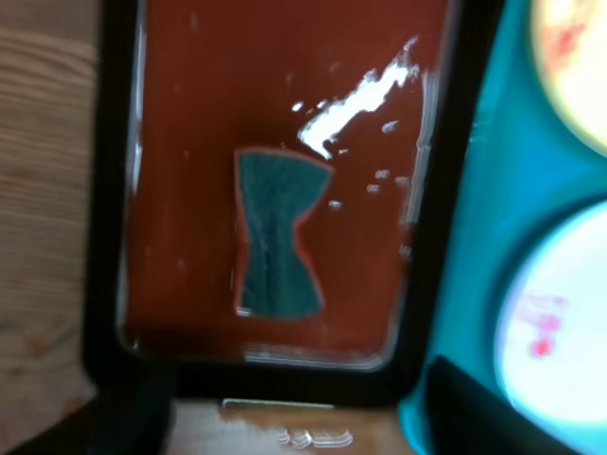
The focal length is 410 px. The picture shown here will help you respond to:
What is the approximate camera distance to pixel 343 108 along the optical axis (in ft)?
0.77

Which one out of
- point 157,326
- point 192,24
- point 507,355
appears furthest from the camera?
point 507,355

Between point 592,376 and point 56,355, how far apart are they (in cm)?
36.0

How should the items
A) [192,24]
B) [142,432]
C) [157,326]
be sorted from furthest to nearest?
[157,326] > [192,24] > [142,432]

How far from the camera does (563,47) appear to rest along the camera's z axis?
243 mm

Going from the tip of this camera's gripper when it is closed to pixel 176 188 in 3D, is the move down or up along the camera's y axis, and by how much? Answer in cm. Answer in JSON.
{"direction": "up", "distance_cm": 5.6}

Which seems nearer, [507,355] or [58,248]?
[58,248]

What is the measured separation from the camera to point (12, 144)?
0.22 m

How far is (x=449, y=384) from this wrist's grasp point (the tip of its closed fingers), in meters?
0.03

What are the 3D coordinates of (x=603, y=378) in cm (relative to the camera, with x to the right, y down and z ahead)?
(21.5, 10.8, 29.3)

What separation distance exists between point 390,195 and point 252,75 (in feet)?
0.35

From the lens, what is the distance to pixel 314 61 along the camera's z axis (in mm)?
229

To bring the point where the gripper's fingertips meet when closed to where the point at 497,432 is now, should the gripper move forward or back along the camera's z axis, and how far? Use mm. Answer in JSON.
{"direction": "back", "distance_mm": 34}

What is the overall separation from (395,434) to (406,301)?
0.327 ft

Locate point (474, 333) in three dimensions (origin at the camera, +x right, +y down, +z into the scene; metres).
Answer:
(0.115, 0.071, 0.275)

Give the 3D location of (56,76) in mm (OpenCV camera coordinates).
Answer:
(-133, -81, 218)

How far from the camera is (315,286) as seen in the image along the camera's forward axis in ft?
0.78

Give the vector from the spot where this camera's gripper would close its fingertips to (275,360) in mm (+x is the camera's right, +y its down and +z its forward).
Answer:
(-16, 51, 165)

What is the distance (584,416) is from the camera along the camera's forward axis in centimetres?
29.7

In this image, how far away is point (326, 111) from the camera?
23.5 cm

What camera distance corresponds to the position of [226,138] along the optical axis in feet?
0.76

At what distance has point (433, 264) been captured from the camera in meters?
0.25

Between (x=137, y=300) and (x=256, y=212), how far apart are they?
0.297 feet

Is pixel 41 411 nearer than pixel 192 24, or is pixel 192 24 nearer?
pixel 192 24

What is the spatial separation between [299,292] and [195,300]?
0.07 m

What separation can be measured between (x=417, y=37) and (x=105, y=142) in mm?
184

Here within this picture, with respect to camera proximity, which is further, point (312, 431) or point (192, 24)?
point (312, 431)
